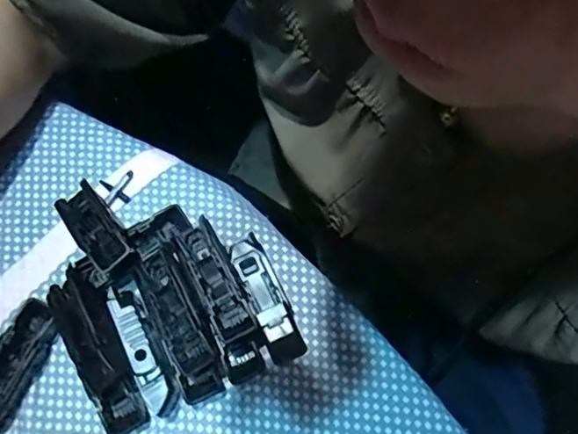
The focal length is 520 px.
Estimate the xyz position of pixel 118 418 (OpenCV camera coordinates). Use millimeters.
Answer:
(-85, 100, 258)

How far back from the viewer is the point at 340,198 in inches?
12.76

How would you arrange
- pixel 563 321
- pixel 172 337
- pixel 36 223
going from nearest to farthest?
pixel 563 321, pixel 172 337, pixel 36 223

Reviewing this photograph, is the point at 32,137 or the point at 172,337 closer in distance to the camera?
the point at 172,337

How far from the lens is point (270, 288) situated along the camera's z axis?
26.6 centimetres

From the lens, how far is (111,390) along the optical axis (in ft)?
0.85

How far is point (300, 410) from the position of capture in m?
0.26

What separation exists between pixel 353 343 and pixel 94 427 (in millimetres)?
137

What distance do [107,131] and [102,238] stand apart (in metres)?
0.07

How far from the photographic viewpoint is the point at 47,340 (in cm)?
26.9

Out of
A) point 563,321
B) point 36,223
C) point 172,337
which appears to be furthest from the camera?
point 36,223

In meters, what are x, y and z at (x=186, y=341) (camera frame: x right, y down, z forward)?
(-0.050, 0.060, 0.252)

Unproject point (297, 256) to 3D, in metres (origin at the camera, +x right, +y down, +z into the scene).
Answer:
(0.005, 0.022, 0.283)

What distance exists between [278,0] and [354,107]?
0.241ft

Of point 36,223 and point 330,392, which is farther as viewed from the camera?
point 36,223

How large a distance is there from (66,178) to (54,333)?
8.7 centimetres

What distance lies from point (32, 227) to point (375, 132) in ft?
0.66

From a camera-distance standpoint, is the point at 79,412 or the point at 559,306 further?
the point at 79,412

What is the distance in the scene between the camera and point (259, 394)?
0.26 metres

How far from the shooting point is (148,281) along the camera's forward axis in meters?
0.26

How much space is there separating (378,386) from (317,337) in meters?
0.04

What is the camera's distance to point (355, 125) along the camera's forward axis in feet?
1.02

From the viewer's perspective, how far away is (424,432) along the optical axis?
255 millimetres
